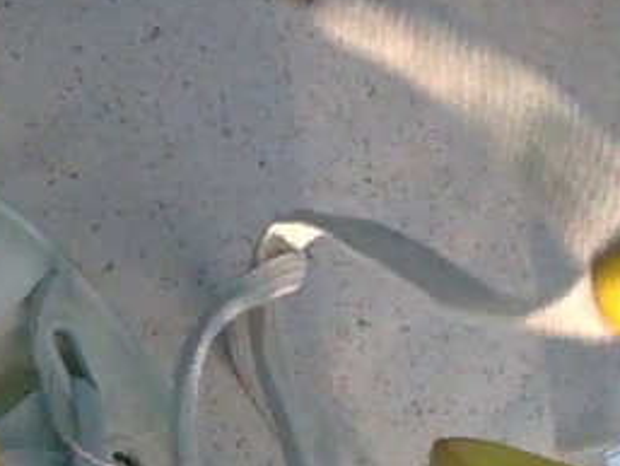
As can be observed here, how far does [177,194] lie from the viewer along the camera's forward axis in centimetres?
31.8

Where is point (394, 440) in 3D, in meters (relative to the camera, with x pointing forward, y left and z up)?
(0.343, -0.028, -0.072)

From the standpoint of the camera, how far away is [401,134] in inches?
15.70

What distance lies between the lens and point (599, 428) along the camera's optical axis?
41.4cm

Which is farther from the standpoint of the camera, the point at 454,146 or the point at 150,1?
the point at 454,146

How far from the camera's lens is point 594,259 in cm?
15.1

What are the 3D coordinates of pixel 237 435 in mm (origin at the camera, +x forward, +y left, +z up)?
(304, 24, -63)

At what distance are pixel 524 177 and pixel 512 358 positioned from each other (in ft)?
0.852

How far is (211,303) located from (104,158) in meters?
0.059

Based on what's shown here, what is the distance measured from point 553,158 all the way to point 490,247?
0.883 feet

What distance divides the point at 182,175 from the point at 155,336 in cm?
5.9

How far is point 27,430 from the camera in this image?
0.679 feet

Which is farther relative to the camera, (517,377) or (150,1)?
(517,377)

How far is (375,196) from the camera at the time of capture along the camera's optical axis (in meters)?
0.377

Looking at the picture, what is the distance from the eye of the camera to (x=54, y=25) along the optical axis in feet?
1.009

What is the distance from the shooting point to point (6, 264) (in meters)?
0.218

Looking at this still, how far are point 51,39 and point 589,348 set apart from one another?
0.869 feet

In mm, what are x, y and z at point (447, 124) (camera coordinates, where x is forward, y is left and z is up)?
(420, -59, 48)

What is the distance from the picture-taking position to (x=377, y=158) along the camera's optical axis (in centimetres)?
38.5

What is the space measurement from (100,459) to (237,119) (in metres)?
0.171
